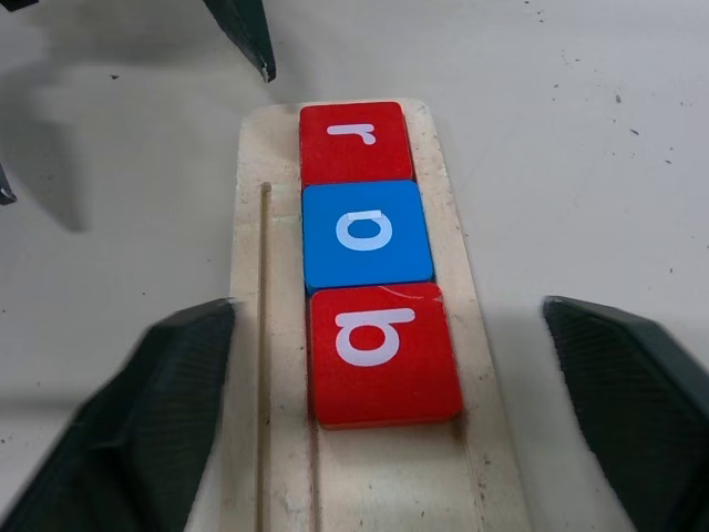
Query: width of the red letter block at pixel [384, 370], in cm?
Result: 3.0cm.
Query: is the blue block at pixel [366, 237] thinner than 6cm across
Result: Yes.
Query: Please tell me the depth of the blue block at pixel [366, 237] as seen from the camera. (in cm)
Result: 11.0cm.
Query: The red letter block at pixel [384, 370] is how far from the camera, in cm?
Result: 9.2cm.
